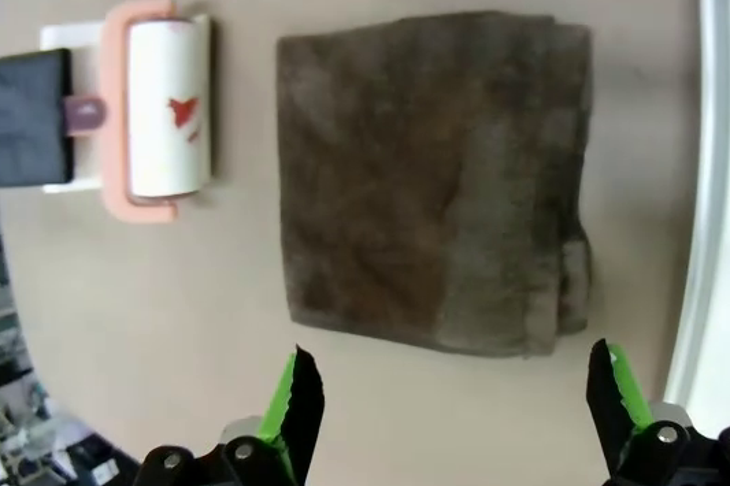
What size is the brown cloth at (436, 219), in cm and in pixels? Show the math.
Real span ≈ 16.3 cm
Opposite edges: (433, 17), (438, 349)
Span in pixels = sqrt((438 - 433)^2 + (349 - 17)^2) = 332 px
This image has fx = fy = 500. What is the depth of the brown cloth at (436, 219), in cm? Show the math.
Depth = focal length * real span / span in pixels = 500 * 16.3 / 332 = 24.5 cm
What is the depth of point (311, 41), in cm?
25.3
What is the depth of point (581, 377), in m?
0.237
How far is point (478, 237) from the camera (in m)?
0.227
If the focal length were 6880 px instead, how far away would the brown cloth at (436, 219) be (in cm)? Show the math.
Depth = focal length * real span / span in pixels = 6880 * 16.3 / 332 = 337.8 cm
